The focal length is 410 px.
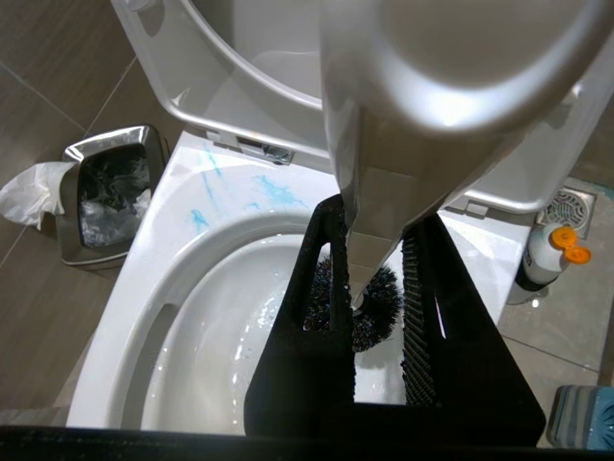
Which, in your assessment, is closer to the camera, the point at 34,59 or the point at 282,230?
the point at 282,230

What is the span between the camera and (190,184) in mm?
483

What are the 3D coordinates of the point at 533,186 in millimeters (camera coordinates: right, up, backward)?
(190, 38, -335)

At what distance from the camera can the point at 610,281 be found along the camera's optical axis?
742mm

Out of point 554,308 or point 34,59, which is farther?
point 554,308

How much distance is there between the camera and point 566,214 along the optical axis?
2.640 feet

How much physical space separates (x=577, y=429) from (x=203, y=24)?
0.694 metres

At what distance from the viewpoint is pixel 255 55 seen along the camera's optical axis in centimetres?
35.1

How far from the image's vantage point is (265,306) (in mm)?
574

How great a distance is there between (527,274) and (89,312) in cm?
84.6

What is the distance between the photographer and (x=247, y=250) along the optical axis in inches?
20.36

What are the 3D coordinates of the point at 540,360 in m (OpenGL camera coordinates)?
(0.424, -0.236, -0.722)

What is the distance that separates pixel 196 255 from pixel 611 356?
706 mm

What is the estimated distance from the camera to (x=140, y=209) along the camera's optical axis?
0.794 meters

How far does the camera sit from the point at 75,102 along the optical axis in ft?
2.307

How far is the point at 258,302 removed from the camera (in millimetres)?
569

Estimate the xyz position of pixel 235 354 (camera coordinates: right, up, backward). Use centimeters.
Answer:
(-9.6, -16.4, -55.4)

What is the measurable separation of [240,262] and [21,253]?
0.426m

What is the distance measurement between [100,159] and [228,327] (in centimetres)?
37.5

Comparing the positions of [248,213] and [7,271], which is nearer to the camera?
[248,213]

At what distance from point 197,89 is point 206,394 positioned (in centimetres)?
36.6

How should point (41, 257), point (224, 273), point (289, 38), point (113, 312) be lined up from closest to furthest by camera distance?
point (289, 38), point (113, 312), point (224, 273), point (41, 257)

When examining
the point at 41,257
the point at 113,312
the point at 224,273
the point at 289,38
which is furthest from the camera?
the point at 41,257
